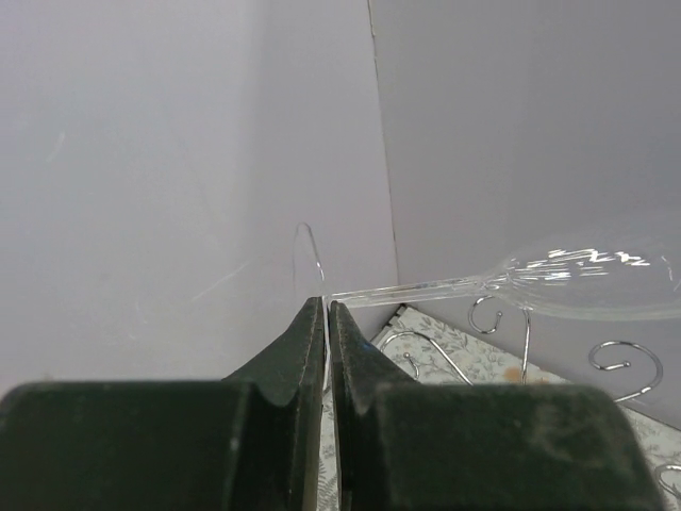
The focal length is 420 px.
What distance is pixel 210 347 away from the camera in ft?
1.762

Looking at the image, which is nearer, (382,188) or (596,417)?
(596,417)

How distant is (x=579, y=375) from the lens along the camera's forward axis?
67.8 centimetres

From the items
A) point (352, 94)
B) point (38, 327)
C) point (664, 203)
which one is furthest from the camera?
point (352, 94)

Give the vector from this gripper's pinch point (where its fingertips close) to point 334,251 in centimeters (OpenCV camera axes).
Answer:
(0.5, -3.0, 50.8)

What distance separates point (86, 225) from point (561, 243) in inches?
22.11

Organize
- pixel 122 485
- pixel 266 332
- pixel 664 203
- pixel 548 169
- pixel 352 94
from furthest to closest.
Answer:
pixel 266 332 > pixel 352 94 > pixel 548 169 > pixel 664 203 > pixel 122 485

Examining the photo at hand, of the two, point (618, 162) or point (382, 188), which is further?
point (382, 188)

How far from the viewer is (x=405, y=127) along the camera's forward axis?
1.985 ft

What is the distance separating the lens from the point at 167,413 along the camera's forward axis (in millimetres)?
32

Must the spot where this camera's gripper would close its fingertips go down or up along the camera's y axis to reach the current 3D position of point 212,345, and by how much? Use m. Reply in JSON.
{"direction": "down", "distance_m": 0.093}

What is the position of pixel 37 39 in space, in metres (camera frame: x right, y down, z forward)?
(-0.213, -0.159, 0.298)

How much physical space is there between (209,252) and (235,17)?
247 millimetres

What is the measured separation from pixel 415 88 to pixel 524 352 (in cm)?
47.4

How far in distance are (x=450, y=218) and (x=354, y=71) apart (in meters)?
0.264

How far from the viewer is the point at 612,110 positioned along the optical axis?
43.0 centimetres

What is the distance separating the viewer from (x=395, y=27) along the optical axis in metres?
0.522

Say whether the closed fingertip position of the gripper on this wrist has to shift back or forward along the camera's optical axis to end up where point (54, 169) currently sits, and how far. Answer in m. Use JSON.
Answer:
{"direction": "forward", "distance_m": 0.186}

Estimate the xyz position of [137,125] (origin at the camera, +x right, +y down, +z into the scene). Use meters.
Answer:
(-0.175, -0.121, 0.373)

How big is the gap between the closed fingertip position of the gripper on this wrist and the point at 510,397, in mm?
118

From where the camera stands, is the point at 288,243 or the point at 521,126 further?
the point at 288,243

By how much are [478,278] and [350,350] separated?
639 mm

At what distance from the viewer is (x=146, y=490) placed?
0.094 feet

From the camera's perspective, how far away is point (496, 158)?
54.5 cm

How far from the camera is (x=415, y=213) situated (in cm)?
69.7

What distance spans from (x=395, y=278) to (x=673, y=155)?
48.8cm

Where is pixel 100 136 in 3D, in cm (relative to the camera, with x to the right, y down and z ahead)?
(-19.8, -10.5, 35.3)
